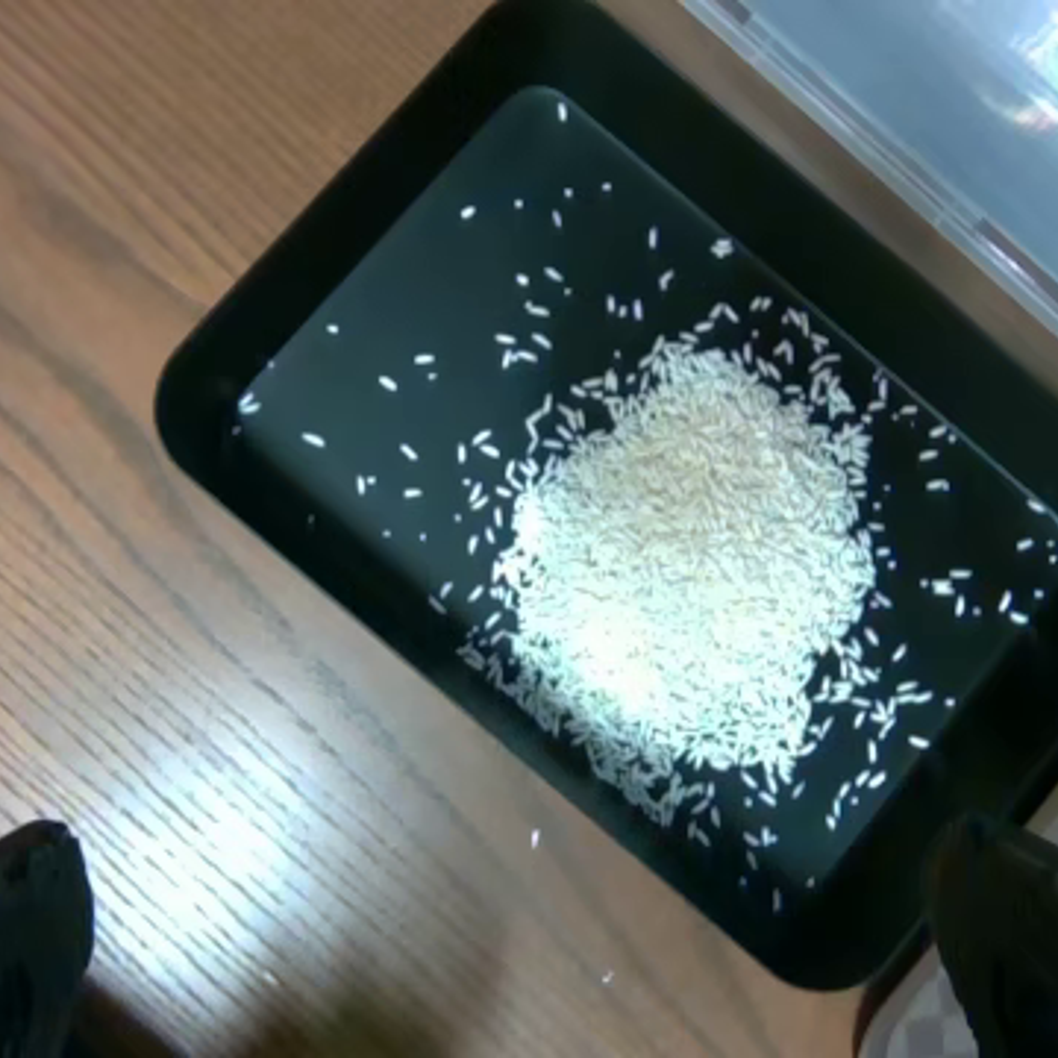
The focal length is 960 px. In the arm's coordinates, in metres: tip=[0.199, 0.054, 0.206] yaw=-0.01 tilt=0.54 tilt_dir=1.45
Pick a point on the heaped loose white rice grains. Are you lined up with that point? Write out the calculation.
Heaped loose white rice grains: pixel (689, 574)
Going straight down, the gripper lands at: (455, 688)
Offset right in the picture ~ 0.076 m
Offset up in the picture ~ 0.037 m
Picture right, in the arm's axes = (cos(yaw), sin(yaw)) = (cos(-0.01), sin(-0.01)) = (1.000, -0.010)
Picture up, in the arm's axes = (-sin(yaw), cos(yaw)) = (0.010, 1.000)
Move = offset right * picture right + offset up * picture up = 0.076 * (1.000, -0.010) + 0.037 * (0.010, 1.000) = (0.076, 0.036) m
Target = tip + move = (0.199, 0.054) + (0.076, 0.036) = (0.275, 0.090) m
Distance to move = sqrt(0.076**2 + 0.036**2) = 0.084 m
Lined up (within 0.02 m)? 0.084 >= 0.02, so no
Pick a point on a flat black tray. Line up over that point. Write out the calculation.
Flat black tray: pixel (263, 351)
Going straight down, the gripper lands at: (455, 688)
Offset right in the picture ~ -0.063 m
Offset up in the picture ~ 0.107 m
Picture right, in the arm's axes = (cos(yaw), sin(yaw)) = (cos(-0.01), sin(-0.01)) = (1.000, -0.010)
Picture up, in the arm's axes = (-sin(yaw), cos(yaw)) = (0.010, 1.000)
Move = offset right * picture right + offset up * picture up = -0.063 * (1.000, -0.010) + 0.107 * (0.010, 1.000) = (-0.062, 0.108) m
Target = tip + move = (0.199, 0.054) + (-0.062, 0.108) = (0.137, 0.162) m
Distance to move = sqrt((-0.062)**2 + 0.108**2) = 0.125 m
Lined up before the move (within 0.02 m)? 0.125 >= 0.02, so no
